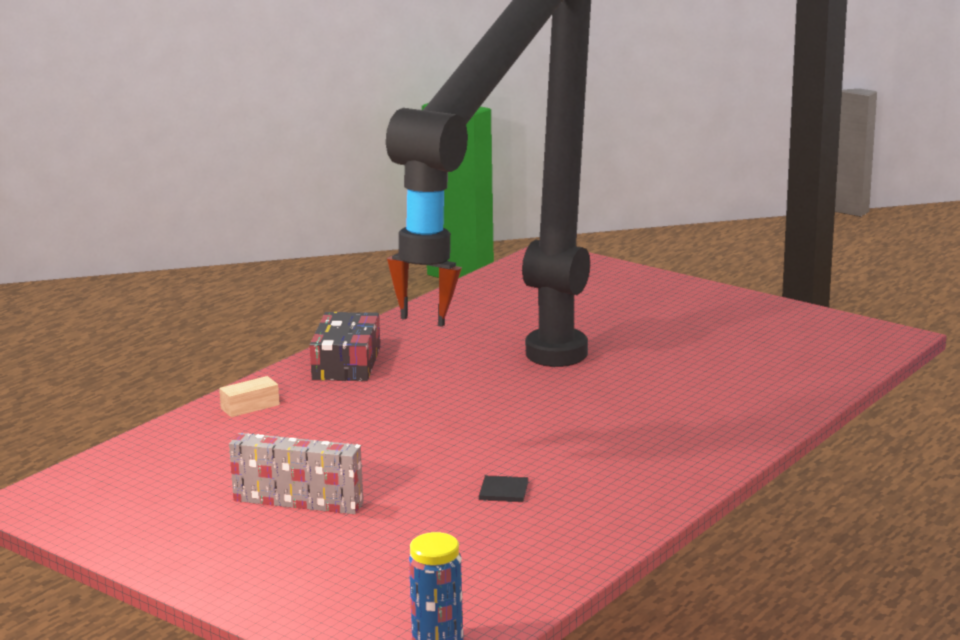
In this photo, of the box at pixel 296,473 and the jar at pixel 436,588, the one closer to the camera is the jar.
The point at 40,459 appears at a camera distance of 4.1 meters.
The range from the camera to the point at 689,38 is 5.4 meters.
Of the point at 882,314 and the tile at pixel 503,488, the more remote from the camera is the point at 882,314.
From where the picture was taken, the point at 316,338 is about 3.0 meters away.
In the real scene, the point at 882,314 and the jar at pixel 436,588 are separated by 3.0 meters, point to point.
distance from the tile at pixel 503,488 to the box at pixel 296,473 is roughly 0.3 meters
